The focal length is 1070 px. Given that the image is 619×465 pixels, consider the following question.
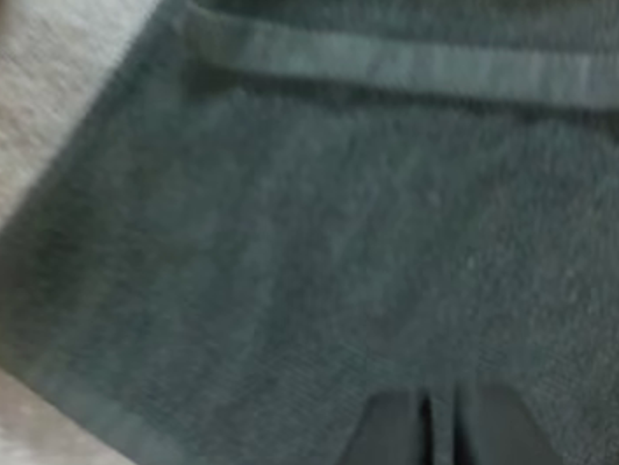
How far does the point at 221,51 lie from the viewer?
0.378 meters

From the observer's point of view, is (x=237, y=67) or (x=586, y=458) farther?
(x=237, y=67)

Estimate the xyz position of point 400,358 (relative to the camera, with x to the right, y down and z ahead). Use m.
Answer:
(0.027, 0.038, 0.317)

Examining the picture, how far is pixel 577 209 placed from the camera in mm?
317

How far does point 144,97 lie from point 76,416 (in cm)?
11.3

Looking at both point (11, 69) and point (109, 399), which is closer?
point (109, 399)

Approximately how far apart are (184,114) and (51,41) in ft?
0.220

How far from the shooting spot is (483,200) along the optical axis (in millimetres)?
327

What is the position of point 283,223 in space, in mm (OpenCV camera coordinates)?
(-8, -3, 346)

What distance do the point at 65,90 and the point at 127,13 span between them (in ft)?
0.119

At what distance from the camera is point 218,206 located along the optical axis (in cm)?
35.5

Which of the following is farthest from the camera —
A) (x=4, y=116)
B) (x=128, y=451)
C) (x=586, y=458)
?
(x=4, y=116)

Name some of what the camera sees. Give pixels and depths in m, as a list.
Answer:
- flat towel (507,221): 0.323 m

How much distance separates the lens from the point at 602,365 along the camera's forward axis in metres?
0.299

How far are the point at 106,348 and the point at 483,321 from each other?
0.400 feet

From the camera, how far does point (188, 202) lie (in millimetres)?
359

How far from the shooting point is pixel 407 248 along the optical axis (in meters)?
0.329

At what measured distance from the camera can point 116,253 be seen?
36.0 cm
